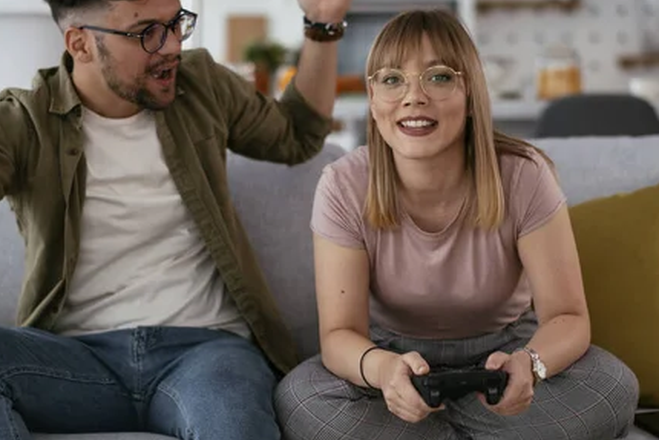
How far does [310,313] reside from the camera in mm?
2135

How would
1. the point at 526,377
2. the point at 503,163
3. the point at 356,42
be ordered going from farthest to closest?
1. the point at 356,42
2. the point at 503,163
3. the point at 526,377

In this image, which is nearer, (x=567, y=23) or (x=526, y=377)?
(x=526, y=377)

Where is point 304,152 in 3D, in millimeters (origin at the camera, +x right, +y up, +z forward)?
(-51, 136, 2128)

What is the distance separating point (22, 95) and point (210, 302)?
51 centimetres

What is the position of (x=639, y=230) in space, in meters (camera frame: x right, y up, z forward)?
(0.57, -0.02, 1.99)

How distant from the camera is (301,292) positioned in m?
2.14

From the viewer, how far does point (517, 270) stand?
1803mm

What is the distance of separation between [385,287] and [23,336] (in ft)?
1.97

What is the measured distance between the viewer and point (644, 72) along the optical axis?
7572 millimetres

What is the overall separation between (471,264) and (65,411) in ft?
2.31

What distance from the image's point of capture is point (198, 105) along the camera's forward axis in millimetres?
1990

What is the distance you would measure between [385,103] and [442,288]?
32 centimetres

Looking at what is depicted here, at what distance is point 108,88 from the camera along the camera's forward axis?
192 cm

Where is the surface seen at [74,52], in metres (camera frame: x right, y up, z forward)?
(-0.47, 0.31, 1.95)

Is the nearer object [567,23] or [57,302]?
[57,302]

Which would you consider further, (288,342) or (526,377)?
(288,342)

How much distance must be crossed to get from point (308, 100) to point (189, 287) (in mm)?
468

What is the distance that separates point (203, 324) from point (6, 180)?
429 millimetres

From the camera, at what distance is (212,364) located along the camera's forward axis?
173cm

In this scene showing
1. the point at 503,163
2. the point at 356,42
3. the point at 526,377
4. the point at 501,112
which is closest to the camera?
the point at 526,377

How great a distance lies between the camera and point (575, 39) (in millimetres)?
7508

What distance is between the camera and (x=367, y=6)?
7.22 m
